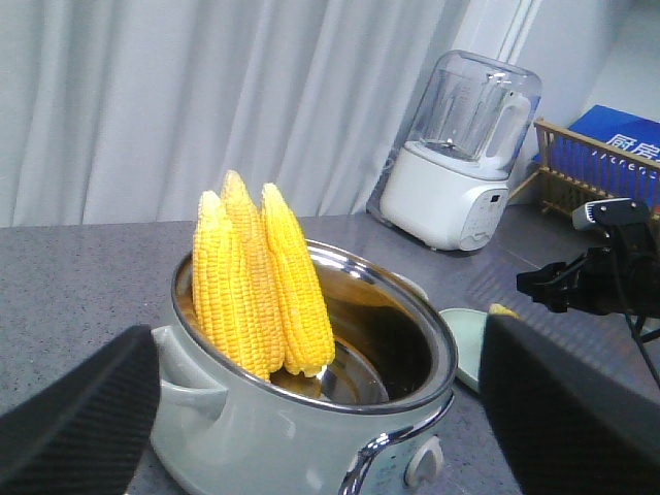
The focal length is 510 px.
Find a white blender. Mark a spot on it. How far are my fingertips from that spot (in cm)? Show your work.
Where the fingertips would meet: pixel (318, 354), depth: about 12.0 cm
White blender: pixel (446, 195), depth: about 93.3 cm
Forward = object depth - fingertip depth = 93.3 - 12.0 = 81.3 cm
Right of the fingertips: about 23.4 cm
Down from the fingertips: about -8.6 cm
Straight-line distance = sqrt(forward^2 + right^2 + down^2) = sqrt(81.3^2 + 23.4^2 + (-8.6)^2) = 85.0 cm
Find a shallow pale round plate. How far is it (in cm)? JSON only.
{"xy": [464, 322], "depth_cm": 72.7}
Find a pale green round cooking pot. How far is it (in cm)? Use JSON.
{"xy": [347, 430], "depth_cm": 31.5}
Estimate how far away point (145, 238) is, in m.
0.729
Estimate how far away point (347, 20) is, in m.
0.811
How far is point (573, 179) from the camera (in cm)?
137.8
